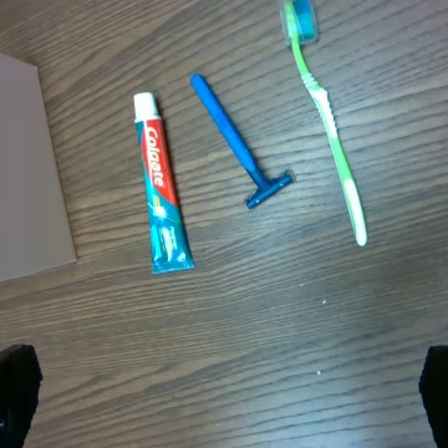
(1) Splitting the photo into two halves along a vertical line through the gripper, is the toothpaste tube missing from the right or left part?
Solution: Right.
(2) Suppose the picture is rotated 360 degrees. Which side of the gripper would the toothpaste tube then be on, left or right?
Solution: Left.
